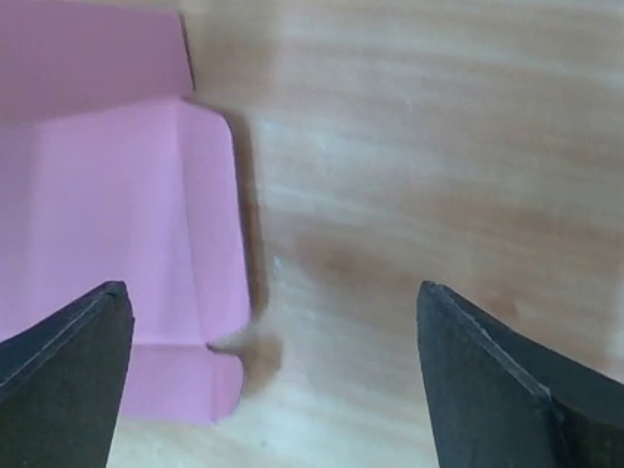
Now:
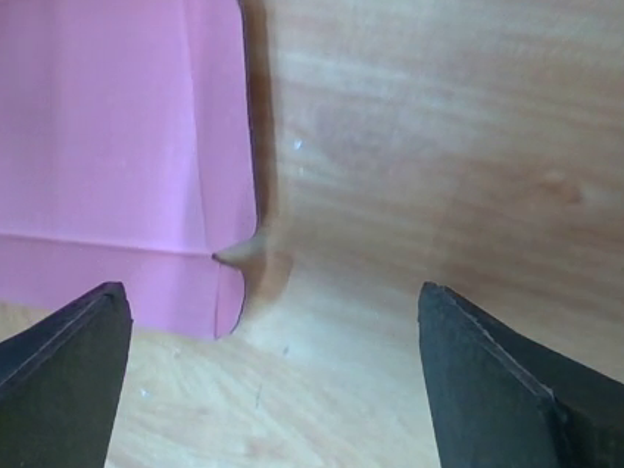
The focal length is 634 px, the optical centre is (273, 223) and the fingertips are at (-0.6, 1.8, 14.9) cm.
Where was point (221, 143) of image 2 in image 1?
[213, 239]
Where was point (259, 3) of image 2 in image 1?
[246, 140]
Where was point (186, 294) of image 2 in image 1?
[179, 383]
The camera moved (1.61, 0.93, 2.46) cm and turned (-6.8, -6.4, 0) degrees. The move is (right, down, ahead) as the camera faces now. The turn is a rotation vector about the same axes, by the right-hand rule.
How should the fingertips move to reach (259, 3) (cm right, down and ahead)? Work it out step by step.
In image 1: (246, 140)
Lens distortion: small
Corrected for the turn = (246, 140) rotated by (6.8, 6.4, 0) degrees = (317, 62)
Shift in y = 62 − 3 = 59 px
Pixels from centre = 62 − 223 = -161 px
Depth = (focal length × move down − pixels from centre × move ahead) ÷ shift = (634 × 0.93 − (-161) × 2.46) ÷ 59 = (589.62 − (-396.06)) ÷ 59 = 985.68 ÷ 59 = 16.7 cm
Right of the camera = (x − centre x) × depth ÷ focal length = (259 − 273) × 16.7 ÷ 634 = -0.4 cm
Down from the camera = (y − centre y) × depth ÷ focal length = (3 − 223) × 16.7 ÷ 634 = -5.8 cm
From the fingertips = (right, down, depth) − fingertips = (-0.4, -5.8, 16.7) − (-0.6, 1.8, 14.9) = (0.2, -7.6, 1.8) cm
Is that point where the fingertips would close? no
